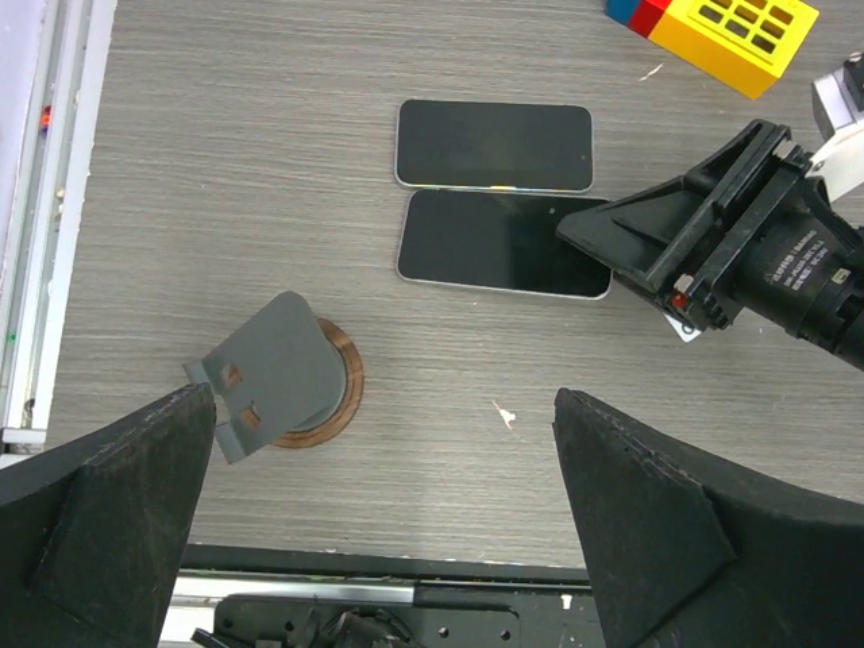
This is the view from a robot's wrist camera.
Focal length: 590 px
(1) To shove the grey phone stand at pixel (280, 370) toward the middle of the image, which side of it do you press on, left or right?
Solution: left
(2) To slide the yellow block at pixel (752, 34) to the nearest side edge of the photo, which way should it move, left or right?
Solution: right
